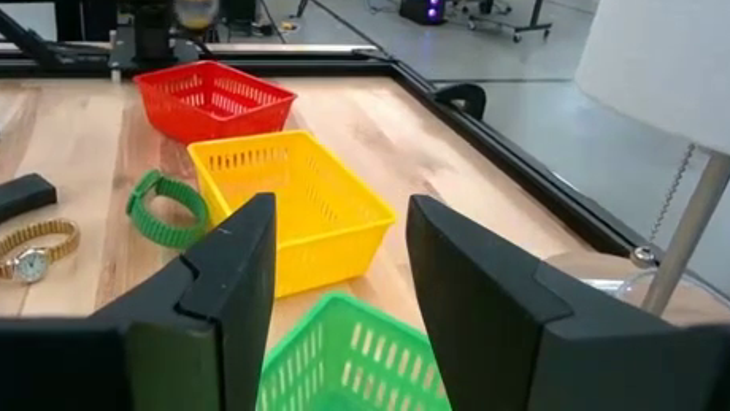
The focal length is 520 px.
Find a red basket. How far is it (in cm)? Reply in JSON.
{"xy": [207, 96], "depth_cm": 61.3}
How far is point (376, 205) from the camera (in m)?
0.375
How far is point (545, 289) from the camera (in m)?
0.065
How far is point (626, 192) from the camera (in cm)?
220.9
